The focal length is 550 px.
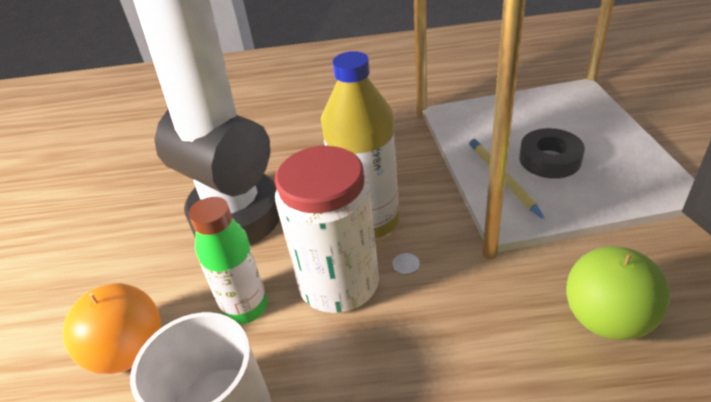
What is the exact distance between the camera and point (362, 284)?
0.463m

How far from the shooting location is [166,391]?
1.357ft

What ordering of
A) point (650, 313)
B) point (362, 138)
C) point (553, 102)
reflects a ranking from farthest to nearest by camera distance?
1. point (553, 102)
2. point (362, 138)
3. point (650, 313)

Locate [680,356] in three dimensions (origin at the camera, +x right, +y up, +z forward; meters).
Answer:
(0.251, -0.120, 0.420)

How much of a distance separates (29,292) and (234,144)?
0.849 feet

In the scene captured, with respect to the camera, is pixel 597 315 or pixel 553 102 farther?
pixel 553 102

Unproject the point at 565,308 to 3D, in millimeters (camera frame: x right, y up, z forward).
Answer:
(178, -91, 463)

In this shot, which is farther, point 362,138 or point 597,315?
point 362,138

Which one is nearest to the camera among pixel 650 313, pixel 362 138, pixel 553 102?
pixel 650 313

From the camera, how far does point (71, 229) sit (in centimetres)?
60.1

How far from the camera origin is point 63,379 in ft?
1.510

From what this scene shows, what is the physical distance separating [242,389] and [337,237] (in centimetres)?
12.6

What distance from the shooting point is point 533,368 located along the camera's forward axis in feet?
1.395

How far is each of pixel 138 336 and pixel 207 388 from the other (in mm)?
68

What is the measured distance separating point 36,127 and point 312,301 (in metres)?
0.540

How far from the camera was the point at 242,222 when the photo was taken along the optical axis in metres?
0.532

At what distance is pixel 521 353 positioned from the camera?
43.5cm

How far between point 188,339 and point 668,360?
0.367 metres

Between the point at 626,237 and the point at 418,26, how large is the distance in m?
0.313

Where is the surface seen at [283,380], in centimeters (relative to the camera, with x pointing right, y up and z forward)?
(-5.8, -14.4, 43.9)

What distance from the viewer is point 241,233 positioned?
17.23 inches

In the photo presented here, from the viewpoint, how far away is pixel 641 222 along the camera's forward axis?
20.57 inches
